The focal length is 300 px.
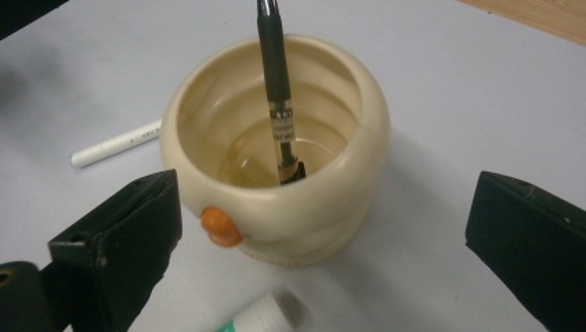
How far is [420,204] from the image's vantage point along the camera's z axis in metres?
0.198

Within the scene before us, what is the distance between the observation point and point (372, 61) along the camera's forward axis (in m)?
0.259

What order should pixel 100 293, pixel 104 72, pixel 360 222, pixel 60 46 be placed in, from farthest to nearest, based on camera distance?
pixel 60 46 → pixel 104 72 → pixel 360 222 → pixel 100 293

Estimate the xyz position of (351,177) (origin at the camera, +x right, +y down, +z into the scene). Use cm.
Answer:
(2.2, 0.4, 11.1)

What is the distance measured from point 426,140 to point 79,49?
0.354 m

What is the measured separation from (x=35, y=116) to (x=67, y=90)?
0.036m

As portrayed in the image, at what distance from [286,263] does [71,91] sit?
0.269 m

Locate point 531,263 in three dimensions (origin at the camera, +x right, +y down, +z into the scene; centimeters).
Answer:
(5.5, 2.3, 6.9)

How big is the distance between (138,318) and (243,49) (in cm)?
17.2

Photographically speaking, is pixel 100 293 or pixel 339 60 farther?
pixel 339 60

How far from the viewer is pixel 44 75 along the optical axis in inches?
11.94

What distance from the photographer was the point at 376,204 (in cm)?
20.1

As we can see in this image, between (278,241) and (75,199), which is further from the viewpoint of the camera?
(75,199)

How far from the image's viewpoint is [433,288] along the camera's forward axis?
17.4 cm

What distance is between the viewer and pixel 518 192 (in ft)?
0.235

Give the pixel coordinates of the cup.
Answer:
(332, 208)

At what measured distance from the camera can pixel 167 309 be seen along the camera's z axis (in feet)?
0.608

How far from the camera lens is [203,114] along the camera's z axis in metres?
0.152

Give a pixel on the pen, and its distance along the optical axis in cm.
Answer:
(277,89), 14.0 cm
